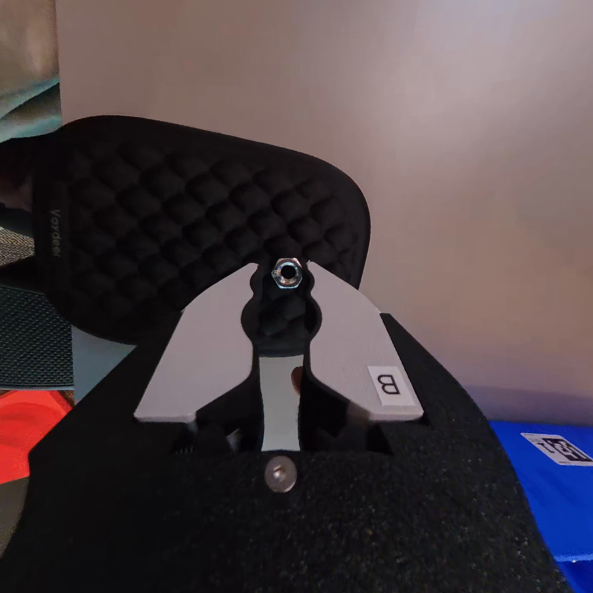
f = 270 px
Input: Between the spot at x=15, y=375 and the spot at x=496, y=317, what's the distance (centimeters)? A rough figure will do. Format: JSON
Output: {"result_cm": 37}
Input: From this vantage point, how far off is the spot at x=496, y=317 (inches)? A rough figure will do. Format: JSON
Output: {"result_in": 9}
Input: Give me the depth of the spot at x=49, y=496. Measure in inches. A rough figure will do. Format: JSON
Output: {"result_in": 2}
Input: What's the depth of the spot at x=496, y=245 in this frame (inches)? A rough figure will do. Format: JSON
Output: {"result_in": 8}
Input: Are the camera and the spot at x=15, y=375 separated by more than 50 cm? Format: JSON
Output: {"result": false}
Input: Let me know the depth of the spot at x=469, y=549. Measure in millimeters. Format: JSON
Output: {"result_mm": 45}
